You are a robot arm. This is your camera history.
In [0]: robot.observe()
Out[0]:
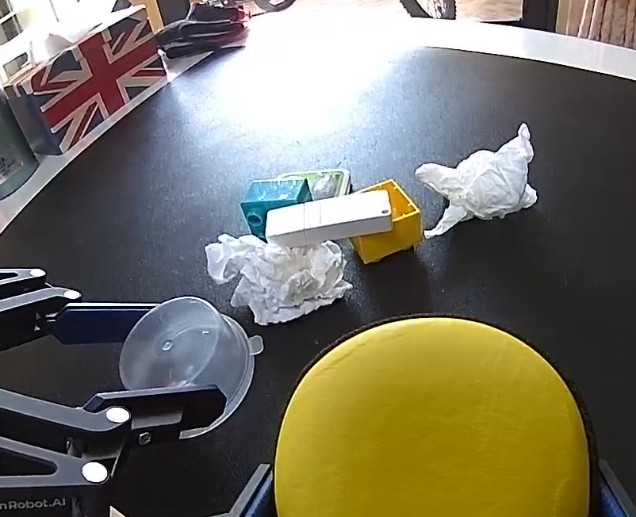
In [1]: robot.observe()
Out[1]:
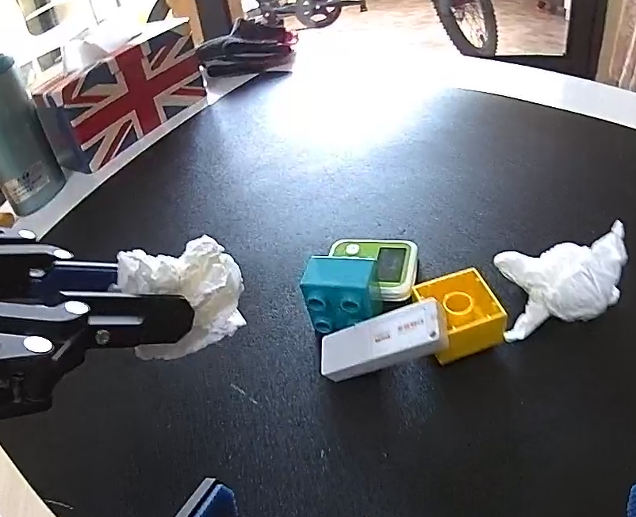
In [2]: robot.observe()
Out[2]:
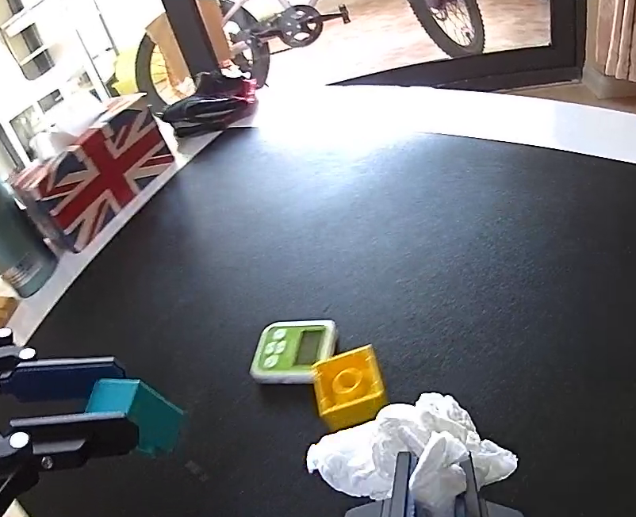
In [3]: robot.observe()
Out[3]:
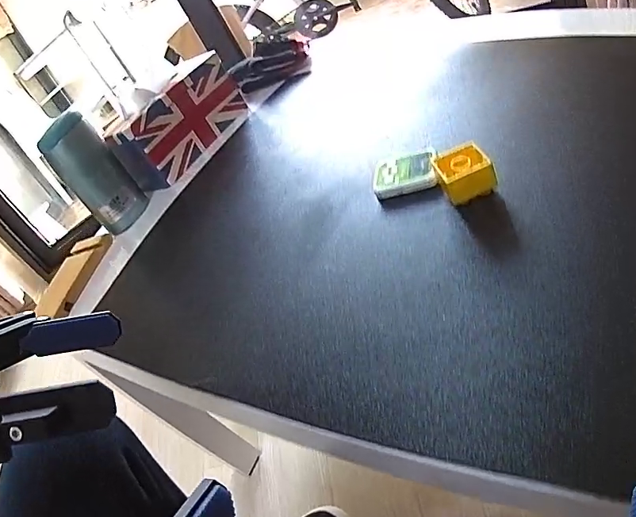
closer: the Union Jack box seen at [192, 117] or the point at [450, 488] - The point at [450, 488].
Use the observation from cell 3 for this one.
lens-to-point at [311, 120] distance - 20in.
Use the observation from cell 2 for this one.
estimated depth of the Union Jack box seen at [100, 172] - 20in.
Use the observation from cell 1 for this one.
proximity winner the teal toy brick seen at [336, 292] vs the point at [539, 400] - The point at [539, 400].
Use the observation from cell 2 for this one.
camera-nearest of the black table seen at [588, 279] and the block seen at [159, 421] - The block.
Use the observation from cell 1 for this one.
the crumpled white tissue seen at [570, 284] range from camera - 8in.
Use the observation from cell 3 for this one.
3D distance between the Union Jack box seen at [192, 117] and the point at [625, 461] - 23in.
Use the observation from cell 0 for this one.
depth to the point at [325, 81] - 16in.
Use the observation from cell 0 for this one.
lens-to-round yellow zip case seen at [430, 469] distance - 3in.
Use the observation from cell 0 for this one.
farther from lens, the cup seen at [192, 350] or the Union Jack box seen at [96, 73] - The Union Jack box.
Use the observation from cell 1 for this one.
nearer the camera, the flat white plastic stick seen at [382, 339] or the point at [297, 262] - The flat white plastic stick seen at [382, 339].
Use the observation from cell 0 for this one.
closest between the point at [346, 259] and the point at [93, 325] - The point at [93, 325].
